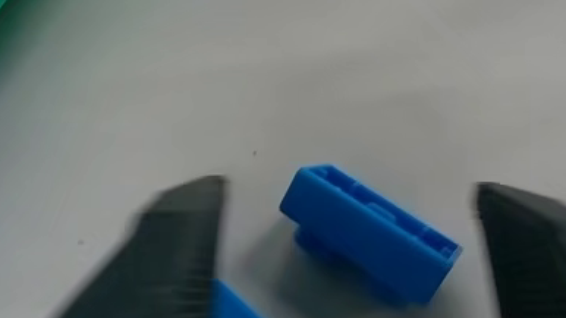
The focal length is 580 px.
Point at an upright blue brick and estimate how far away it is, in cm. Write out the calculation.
Pixel: (368, 235)
Edge pixels: (288, 188), (440, 284)
Apparent size = sqrt((440 - 288)^2 + (284 - 188)^2) = 180 px
Physical size: about 3.3 cm
Depth = focal length * physical size / apparent size = 580 * 3.3 / 180 = 10.6 cm
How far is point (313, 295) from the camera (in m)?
0.113
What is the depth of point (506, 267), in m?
0.099
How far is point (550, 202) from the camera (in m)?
0.095
